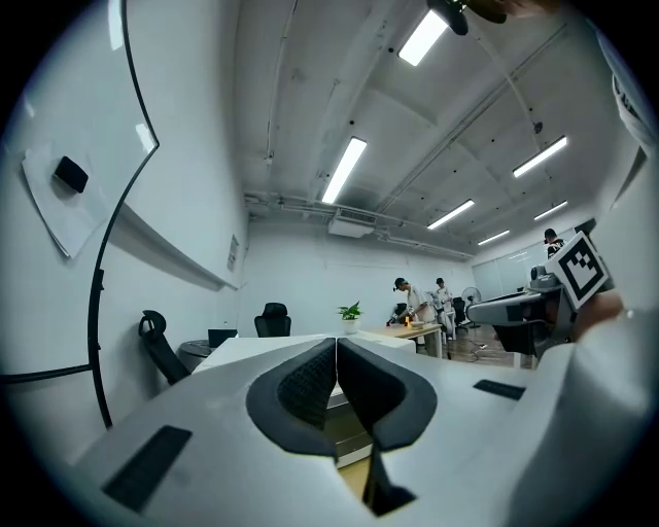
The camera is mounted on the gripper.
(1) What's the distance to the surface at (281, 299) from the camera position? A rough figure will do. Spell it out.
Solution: Two hundred ninety centimetres
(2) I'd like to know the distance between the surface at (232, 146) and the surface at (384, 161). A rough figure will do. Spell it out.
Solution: Two hundred thirty-two centimetres
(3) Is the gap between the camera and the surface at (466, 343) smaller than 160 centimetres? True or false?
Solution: False
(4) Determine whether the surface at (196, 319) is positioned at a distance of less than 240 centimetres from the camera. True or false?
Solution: True
